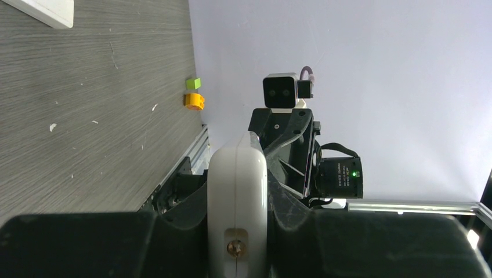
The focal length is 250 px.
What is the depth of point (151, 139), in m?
0.484
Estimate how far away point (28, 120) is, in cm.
24.2
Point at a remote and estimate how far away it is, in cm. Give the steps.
Pixel: (238, 168)
Edge pixels: (207, 204), (267, 204)
Size in the image = 267 - 207 = 60 px
True size: about 1.7 cm
Depth = focal length * true size / size in the image = 250 * 1.7 / 60 = 7.1 cm
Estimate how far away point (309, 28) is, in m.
0.692
